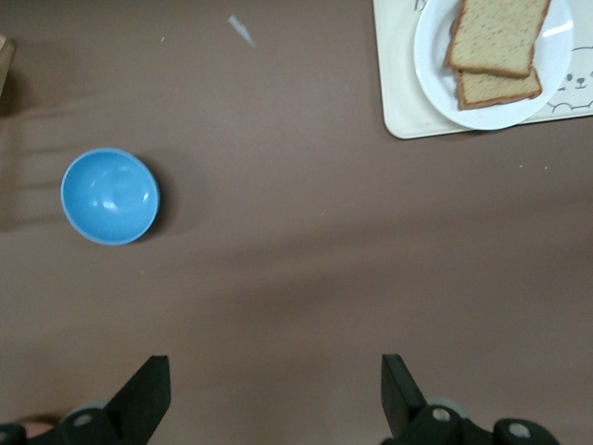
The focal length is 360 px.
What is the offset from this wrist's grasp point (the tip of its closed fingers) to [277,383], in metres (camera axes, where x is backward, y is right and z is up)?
(-0.439, -0.027, -0.202)

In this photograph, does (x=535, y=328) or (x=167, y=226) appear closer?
(x=167, y=226)

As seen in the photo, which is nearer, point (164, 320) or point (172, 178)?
point (172, 178)

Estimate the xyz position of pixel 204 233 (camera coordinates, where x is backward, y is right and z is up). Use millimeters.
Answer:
(-561, -149, -10)

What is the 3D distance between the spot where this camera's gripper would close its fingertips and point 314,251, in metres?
0.407

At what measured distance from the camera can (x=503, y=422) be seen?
10.0 centimetres

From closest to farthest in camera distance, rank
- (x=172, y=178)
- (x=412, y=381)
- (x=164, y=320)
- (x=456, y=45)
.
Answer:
(x=412, y=381), (x=456, y=45), (x=172, y=178), (x=164, y=320)

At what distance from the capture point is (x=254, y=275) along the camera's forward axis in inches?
22.58

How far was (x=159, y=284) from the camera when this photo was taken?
0.573m

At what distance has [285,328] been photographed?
588mm

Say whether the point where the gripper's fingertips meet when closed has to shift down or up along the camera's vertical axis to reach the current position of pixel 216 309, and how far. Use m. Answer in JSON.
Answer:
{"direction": "down", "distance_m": 0.071}

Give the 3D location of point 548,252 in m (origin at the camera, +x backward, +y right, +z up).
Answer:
(-0.575, 0.402, -0.042)

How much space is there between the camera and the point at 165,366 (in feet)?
0.481

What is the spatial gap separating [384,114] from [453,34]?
136mm

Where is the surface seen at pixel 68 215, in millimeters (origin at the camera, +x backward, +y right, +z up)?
(-503, -327, 16)

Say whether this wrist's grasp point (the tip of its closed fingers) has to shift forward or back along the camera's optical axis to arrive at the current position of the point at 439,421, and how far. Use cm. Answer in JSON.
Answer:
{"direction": "back", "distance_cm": 6.4}

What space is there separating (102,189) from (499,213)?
24.14 inches

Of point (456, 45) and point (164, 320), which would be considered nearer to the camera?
point (456, 45)

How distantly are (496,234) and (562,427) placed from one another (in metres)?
0.379

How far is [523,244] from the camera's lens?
0.571 m

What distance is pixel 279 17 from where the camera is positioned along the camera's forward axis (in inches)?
20.28

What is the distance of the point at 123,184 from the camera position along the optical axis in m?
0.538

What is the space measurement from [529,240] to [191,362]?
58.6cm

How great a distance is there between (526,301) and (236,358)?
48.8 cm

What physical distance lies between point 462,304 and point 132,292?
0.535 m

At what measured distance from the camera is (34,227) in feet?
1.818

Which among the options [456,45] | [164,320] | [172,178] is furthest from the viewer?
[164,320]
